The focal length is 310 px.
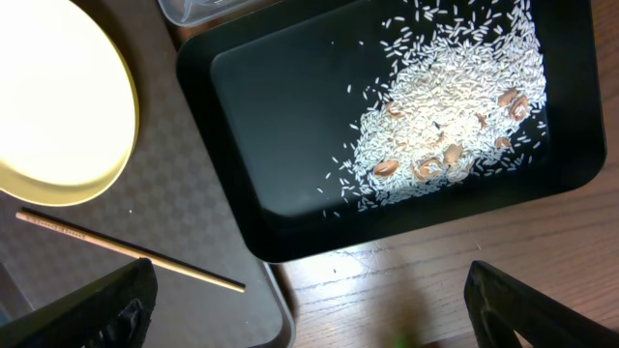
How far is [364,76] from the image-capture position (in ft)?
0.826

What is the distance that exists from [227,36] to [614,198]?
13.52 inches

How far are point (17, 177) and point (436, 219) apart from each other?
1.267 feet

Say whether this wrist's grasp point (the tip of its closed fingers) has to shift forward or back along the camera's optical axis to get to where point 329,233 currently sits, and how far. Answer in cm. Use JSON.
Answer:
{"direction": "forward", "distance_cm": 18.4}

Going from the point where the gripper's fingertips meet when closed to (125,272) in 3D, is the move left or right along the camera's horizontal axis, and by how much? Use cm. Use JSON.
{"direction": "left", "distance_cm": 4.8}

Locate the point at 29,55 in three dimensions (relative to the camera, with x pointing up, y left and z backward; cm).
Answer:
(10.2, 24.2, -27.1)

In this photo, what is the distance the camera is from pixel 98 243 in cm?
31.5

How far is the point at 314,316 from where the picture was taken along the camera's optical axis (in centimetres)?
32.2

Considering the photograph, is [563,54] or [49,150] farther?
[49,150]

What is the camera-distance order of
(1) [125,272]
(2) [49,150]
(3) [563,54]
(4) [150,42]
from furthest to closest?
(2) [49,150] > (4) [150,42] > (3) [563,54] > (1) [125,272]

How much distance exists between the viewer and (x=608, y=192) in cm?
26.2

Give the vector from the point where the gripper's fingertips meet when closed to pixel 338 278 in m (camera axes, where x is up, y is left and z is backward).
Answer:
(-0.069, -0.032, -0.213)

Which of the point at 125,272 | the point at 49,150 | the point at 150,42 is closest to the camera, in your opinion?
the point at 125,272

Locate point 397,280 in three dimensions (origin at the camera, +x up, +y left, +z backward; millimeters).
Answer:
(-105, -88, -303)

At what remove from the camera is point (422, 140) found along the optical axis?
0.259 meters

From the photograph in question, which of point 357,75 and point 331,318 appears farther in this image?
point 331,318

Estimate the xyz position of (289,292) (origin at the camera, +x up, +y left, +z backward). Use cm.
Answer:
(-12.1, 1.7, -31.6)

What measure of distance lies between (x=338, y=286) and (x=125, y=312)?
0.253 meters

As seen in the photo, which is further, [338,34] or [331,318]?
[331,318]

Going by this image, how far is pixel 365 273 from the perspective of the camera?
0.303m

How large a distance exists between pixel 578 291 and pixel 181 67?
0.396 m

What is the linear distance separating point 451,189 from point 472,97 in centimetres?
7.8

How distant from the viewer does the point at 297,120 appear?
0.266 meters

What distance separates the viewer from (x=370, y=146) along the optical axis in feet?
0.871

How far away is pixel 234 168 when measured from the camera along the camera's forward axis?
0.895 feet

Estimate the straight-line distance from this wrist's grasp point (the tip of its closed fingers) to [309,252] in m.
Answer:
0.172

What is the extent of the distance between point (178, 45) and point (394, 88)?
18.1cm
